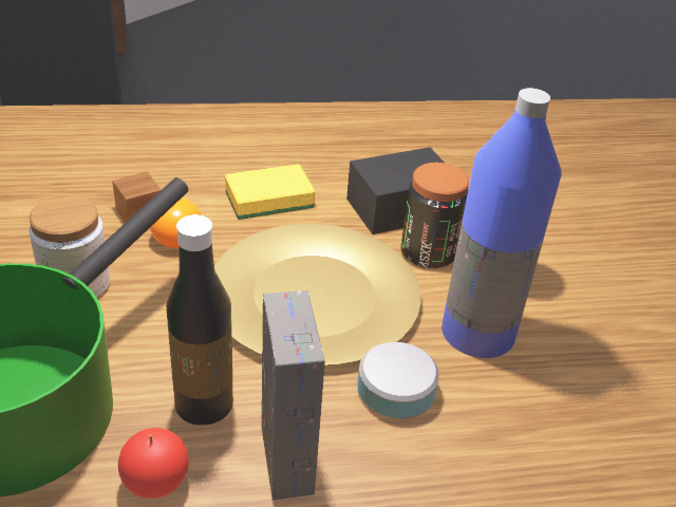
Question: Measure the bottle at x=200, y=329 to point x=263, y=426, straight line.
a) 24.3 cm
b) 12.9 cm
Answer: b) 12.9 cm

Question: How far is it from the jar at x=434, y=214 over to the can at x=397, y=379?
a) 23.4 cm
b) 41.6 cm
c) 74.0 cm
d) 131.5 cm
Answer: a) 23.4 cm

Question: Which is the more distant of the bottle at x=200, y=329 and the jar at x=434, y=214?
a) the jar
b) the bottle
Answer: a) the jar

Question: Camera-to-box at x=290, y=393 range?
a) 68.7 cm
b) 34.7 cm
c) 269.3 cm
d) 136.0 cm
Answer: a) 68.7 cm

Question: Distance from camera: which is greater, the can at x=397, y=379 or point x=399, y=204?
a) the can at x=397, y=379
b) point x=399, y=204
Answer: b) point x=399, y=204

